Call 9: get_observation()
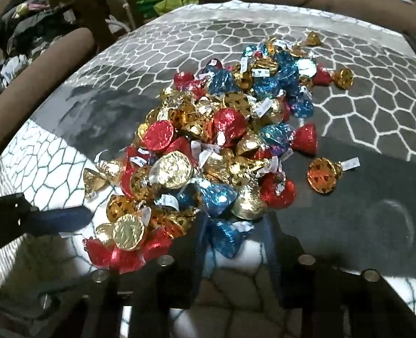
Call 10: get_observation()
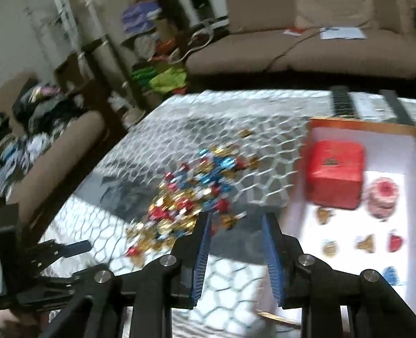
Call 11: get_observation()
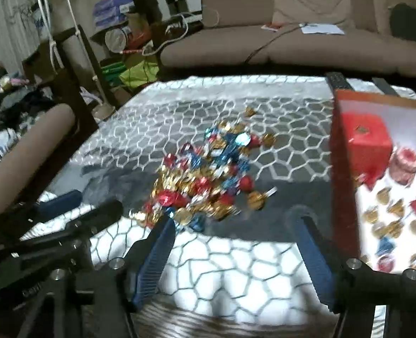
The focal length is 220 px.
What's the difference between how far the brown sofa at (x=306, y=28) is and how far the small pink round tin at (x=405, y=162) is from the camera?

About 66.8 cm.

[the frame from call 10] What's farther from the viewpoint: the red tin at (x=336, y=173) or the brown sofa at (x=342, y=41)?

The brown sofa.

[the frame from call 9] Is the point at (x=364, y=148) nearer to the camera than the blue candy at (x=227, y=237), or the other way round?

The blue candy at (x=227, y=237).

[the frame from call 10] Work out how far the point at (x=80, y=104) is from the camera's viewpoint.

About 105.7 cm.

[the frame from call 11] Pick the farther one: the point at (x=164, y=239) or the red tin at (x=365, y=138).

The red tin at (x=365, y=138).

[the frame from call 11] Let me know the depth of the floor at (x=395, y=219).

About 18.9 cm.

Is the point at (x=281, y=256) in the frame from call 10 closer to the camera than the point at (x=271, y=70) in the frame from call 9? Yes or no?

Yes.

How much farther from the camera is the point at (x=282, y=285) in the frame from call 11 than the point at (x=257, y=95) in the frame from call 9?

3.4 cm.

